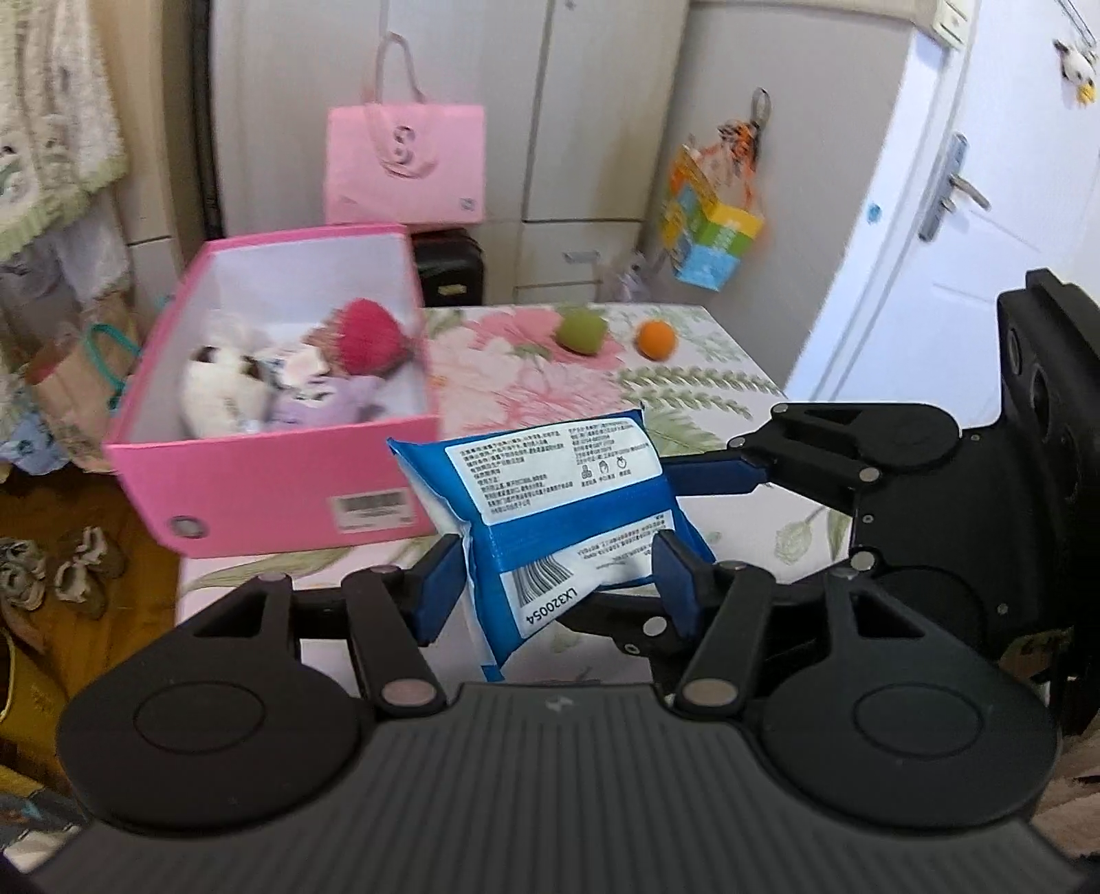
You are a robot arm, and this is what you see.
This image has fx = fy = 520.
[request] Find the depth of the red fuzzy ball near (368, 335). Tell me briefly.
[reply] The red fuzzy ball near (368, 335) sits 39.6 cm from the camera.
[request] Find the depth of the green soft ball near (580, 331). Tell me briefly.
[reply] The green soft ball near (580, 331) sits 50.9 cm from the camera.
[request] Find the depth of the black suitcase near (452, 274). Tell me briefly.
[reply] The black suitcase near (452, 274) sits 95.0 cm from the camera.
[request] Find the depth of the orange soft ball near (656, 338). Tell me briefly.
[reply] The orange soft ball near (656, 338) sits 52.1 cm from the camera.
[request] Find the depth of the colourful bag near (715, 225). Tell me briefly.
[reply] The colourful bag near (715, 225) sits 87.1 cm from the camera.
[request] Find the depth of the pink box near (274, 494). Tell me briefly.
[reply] The pink box near (274, 494) sits 26.2 cm from the camera.
